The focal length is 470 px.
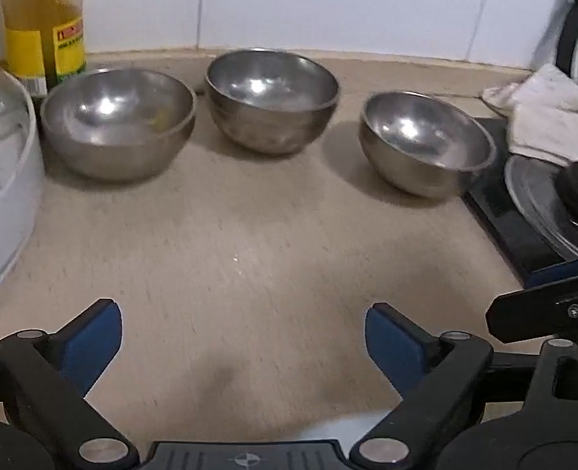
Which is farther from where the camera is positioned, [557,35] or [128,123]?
[557,35]

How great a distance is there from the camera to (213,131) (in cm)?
40.6

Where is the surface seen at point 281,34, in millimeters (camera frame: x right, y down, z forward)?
(-5, -200, 448)

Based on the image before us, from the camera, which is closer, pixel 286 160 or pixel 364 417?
pixel 364 417

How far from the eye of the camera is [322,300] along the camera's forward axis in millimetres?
293

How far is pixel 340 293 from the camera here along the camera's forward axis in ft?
0.985

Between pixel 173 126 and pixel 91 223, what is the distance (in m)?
0.097

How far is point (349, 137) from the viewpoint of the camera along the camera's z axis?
43.3 cm

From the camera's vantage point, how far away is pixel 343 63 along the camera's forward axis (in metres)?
0.473

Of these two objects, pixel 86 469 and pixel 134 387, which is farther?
pixel 134 387

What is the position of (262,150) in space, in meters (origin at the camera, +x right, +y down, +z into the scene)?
(-0.021, -0.066, 0.369)

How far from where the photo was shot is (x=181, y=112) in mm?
343

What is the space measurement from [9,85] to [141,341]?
0.750ft

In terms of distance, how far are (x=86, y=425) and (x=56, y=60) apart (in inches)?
13.20

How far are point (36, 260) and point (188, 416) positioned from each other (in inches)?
5.62

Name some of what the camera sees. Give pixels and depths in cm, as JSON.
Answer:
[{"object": "white cloth", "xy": [553, 114], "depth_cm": 49.2}, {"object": "plate", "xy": [337, 425], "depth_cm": 23.4}]

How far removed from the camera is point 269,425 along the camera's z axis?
22.9 cm

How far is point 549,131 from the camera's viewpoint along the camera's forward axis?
1.547 feet
